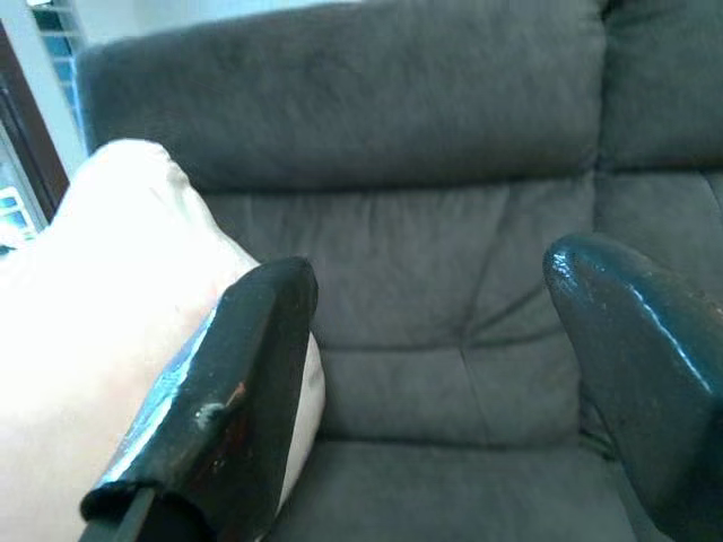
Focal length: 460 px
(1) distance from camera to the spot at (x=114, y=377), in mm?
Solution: 301 mm
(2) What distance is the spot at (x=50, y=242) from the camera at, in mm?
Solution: 352 mm
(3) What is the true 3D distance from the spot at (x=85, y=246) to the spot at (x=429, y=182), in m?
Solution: 0.354 m
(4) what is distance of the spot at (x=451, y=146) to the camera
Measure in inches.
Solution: 19.8 in
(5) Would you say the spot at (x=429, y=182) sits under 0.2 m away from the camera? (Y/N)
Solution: N
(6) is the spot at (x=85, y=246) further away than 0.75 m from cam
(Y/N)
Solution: N
